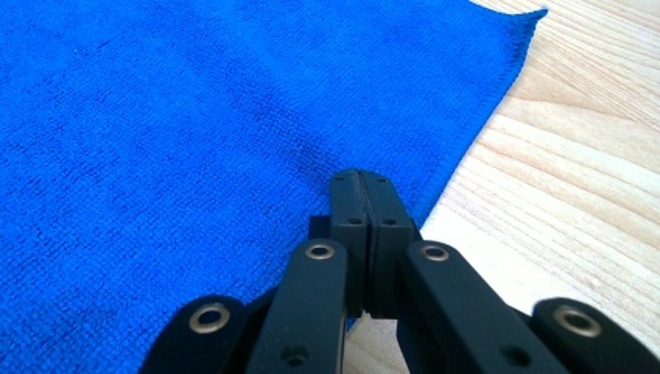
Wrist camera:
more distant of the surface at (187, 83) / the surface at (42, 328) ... The surface at (187, 83).
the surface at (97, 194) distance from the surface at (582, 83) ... 201 mm.
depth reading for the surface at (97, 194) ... 116 mm.
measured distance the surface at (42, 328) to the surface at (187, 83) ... 97 mm.
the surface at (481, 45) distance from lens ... 153 mm.
